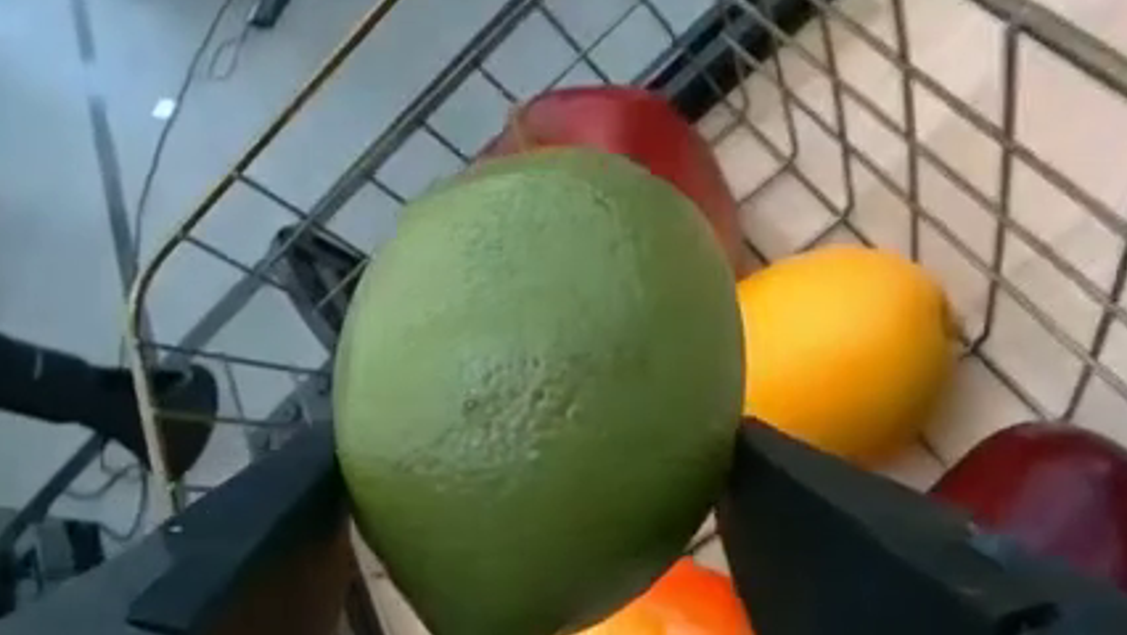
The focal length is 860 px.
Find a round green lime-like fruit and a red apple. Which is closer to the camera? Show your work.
Round green lime-like fruit: pixel (538, 390), depth ≈ 7.9 cm
Red apple: pixel (633, 128), depth ≈ 24.0 cm
Compare the depths: 7.9 < 24.0
Closer to the camera: round green lime-like fruit
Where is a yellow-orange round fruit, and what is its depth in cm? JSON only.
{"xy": [837, 347], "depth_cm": 21.4}
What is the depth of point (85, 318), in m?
2.371
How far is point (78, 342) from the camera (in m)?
2.360
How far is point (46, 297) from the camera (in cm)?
256.5
